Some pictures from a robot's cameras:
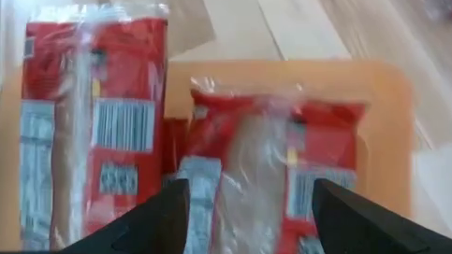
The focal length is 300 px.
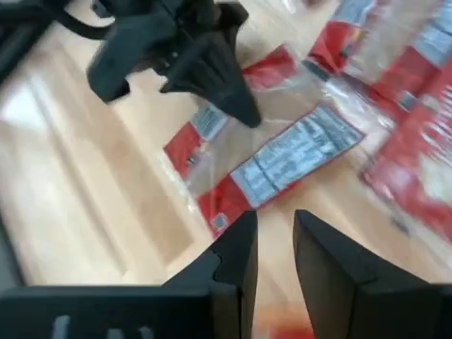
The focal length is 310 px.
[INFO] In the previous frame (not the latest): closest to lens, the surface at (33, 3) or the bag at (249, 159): bag at (249, 159)
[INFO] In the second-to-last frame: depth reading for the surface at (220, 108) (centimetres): 16.5
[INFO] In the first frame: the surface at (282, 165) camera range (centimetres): 15.3
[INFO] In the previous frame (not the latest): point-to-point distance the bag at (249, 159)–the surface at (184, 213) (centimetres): 7.2
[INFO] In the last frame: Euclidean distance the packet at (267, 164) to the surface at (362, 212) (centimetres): 8.9
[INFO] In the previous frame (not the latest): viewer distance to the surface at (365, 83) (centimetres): 15.0
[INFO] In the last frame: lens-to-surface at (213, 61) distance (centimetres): 22.8
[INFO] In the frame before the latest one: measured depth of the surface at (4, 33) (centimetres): 34.7
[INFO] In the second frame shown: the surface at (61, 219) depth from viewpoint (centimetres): 39.8
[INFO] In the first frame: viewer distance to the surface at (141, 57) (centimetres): 16.0
